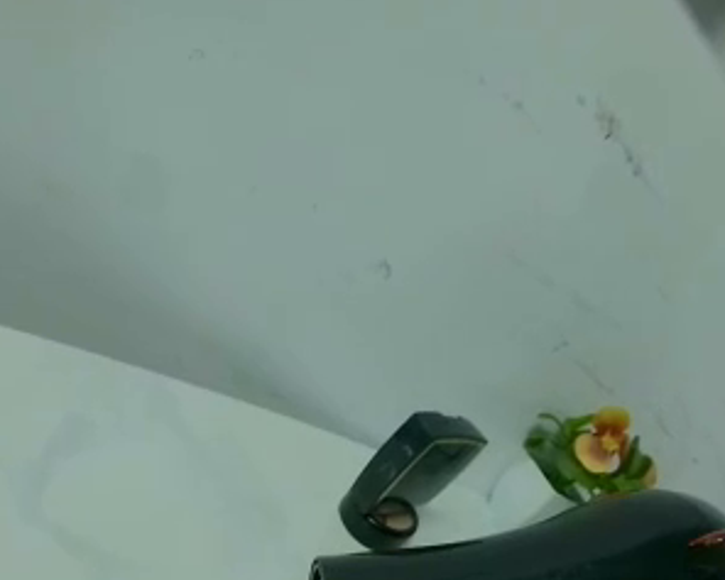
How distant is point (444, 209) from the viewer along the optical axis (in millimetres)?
250

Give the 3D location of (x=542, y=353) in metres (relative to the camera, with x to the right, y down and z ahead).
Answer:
(0.143, 0.045, 0.272)

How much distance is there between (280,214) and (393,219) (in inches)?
2.77

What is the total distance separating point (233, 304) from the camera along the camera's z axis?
0.825ft

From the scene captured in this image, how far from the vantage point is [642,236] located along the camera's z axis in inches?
10.15

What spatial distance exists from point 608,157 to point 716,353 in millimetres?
242

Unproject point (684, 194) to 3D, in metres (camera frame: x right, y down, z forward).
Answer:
(0.256, -0.101, 0.252)

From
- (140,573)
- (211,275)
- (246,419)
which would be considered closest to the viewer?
(140,573)

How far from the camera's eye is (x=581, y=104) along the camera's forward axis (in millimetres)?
239

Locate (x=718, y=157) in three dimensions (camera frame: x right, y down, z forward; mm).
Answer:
(291, -143, 245)

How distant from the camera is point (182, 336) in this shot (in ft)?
0.828

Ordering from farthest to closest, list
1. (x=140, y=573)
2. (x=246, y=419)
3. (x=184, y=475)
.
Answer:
(x=246, y=419)
(x=184, y=475)
(x=140, y=573)

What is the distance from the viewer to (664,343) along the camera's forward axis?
277 mm

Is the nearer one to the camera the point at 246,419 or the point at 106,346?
the point at 246,419

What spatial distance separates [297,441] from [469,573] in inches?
6.71

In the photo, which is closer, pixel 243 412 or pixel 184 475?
pixel 184 475

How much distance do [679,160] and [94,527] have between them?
1.407ft

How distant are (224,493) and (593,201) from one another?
30.4 centimetres

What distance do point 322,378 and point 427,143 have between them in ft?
0.565

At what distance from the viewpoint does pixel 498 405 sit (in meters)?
0.277

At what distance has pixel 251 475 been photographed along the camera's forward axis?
17.9cm

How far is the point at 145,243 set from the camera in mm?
242
